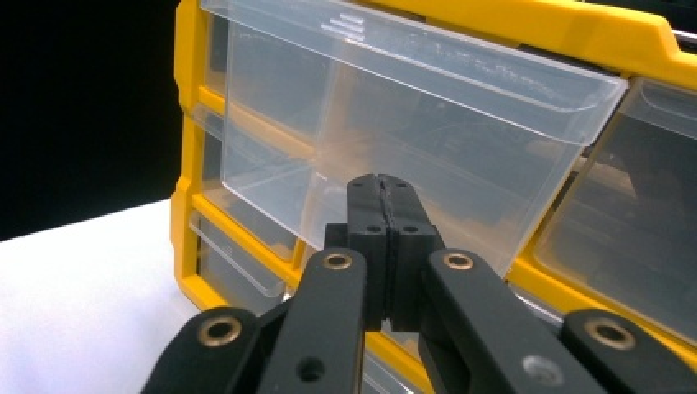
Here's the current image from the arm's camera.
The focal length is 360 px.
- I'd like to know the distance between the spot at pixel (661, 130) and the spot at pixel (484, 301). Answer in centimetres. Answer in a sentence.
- The distance of the spot at pixel (661, 130) from the spot at pixel (484, 301) is about 10.7 centimetres.
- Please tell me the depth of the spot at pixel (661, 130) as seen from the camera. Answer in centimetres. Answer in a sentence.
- The spot at pixel (661, 130) lies at roughly 12.0 centimetres from the camera.
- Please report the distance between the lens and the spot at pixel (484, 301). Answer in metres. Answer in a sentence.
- Measured from the camera, the spot at pixel (484, 301) is 0.064 metres away.
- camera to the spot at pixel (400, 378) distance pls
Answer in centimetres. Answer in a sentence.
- The distance from the camera to the spot at pixel (400, 378) is 21.8 centimetres.
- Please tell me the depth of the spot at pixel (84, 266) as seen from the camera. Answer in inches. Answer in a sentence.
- From where the picture was taken, the spot at pixel (84, 266) is about 14.3 inches away.
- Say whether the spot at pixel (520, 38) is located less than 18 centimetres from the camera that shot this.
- Yes
